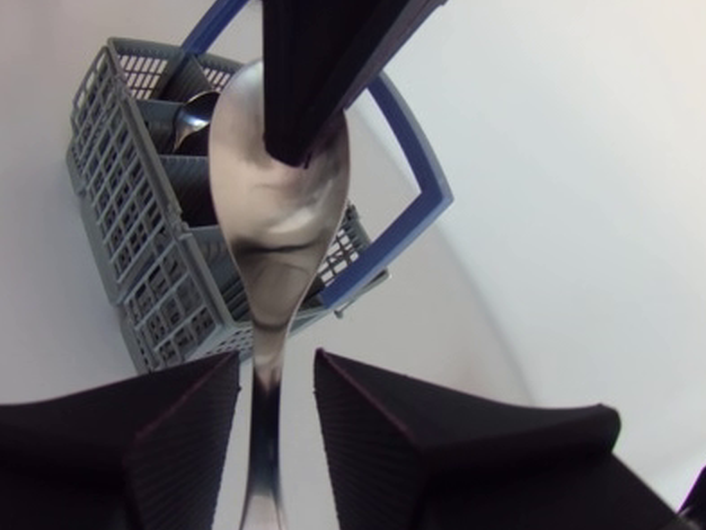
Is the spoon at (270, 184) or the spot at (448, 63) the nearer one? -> The spoon at (270, 184).
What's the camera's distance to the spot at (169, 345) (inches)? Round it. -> Approximately 8 inches.
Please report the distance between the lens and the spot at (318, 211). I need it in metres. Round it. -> Approximately 0.10 metres.
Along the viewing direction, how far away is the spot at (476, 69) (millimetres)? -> Approximately 689 millimetres.
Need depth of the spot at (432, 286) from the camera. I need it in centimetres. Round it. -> Approximately 63 centimetres.
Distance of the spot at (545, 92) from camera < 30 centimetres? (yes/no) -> No.
